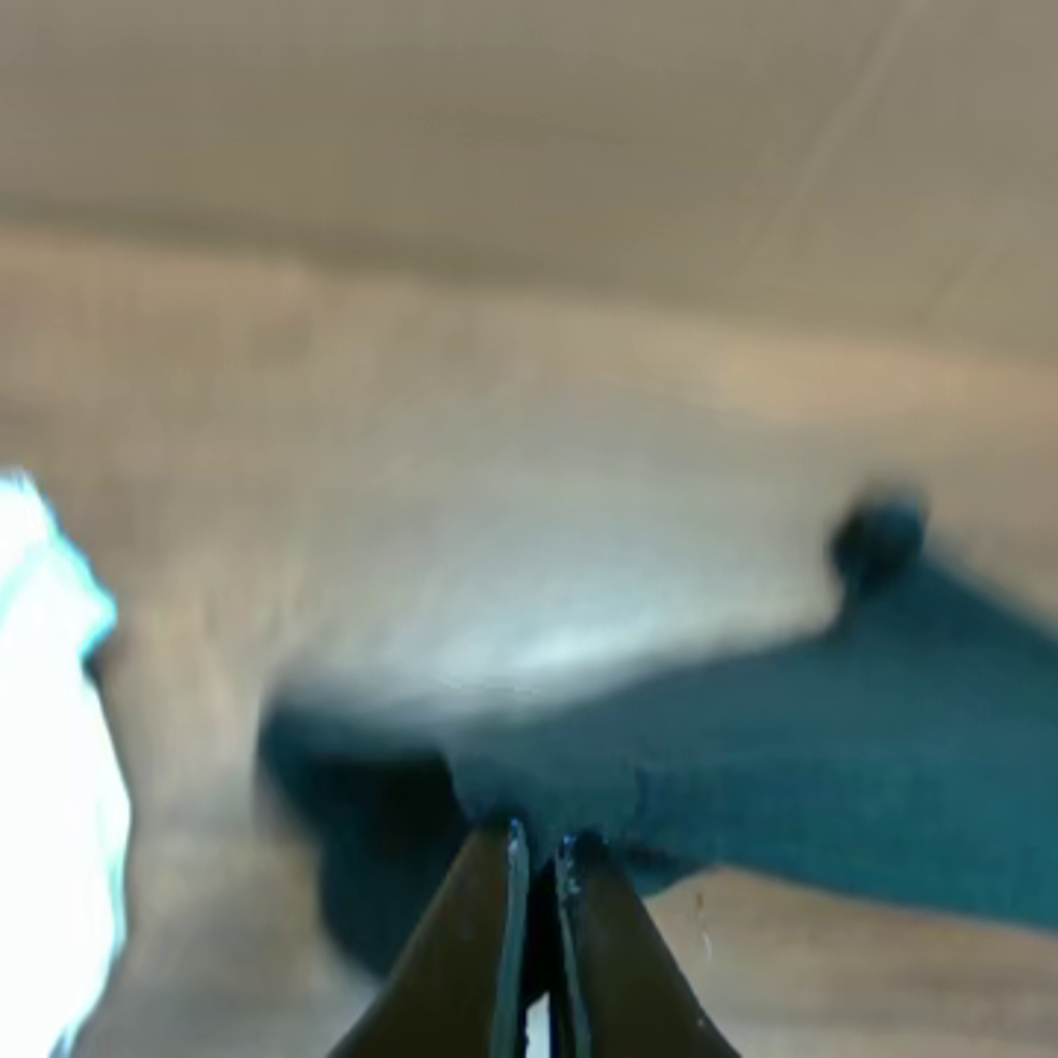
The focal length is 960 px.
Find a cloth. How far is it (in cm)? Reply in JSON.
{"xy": [930, 762], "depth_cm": 54.1}
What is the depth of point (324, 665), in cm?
53.5
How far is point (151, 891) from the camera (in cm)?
47.6
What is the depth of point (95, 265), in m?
0.609
